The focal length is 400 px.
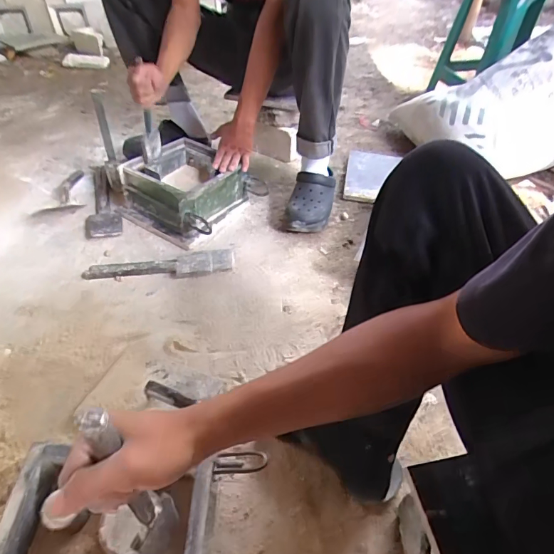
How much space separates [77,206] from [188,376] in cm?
54.1

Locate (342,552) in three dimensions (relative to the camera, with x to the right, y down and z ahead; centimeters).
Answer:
(9.2, 38.9, 56.6)

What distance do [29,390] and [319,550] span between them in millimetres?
548

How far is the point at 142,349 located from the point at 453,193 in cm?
60.5

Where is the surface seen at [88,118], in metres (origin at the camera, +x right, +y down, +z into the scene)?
(-0.618, -0.520, 1.313)

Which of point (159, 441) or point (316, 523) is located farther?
point (316, 523)

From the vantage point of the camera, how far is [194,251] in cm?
92.8

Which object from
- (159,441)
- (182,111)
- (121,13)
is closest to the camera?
(159,441)

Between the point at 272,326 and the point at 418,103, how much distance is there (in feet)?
3.228

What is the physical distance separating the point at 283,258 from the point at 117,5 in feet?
2.350

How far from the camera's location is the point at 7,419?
670 millimetres

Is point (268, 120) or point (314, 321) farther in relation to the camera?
point (268, 120)

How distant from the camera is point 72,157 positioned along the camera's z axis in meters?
1.193

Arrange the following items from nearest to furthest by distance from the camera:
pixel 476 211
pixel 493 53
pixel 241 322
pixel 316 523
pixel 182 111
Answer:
pixel 476 211 < pixel 316 523 < pixel 241 322 < pixel 182 111 < pixel 493 53

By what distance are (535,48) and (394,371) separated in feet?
4.352

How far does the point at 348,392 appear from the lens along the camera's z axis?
0.357 metres

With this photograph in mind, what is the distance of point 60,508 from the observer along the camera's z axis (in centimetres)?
26.7

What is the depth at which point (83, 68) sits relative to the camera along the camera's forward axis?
5.135 feet

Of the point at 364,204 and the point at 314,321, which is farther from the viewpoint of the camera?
the point at 364,204

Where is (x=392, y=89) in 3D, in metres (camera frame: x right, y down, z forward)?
(0.534, -0.871, 1.858)

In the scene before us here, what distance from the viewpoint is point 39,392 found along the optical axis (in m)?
0.708

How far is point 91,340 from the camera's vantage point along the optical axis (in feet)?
2.557

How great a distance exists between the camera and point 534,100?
1.183 m
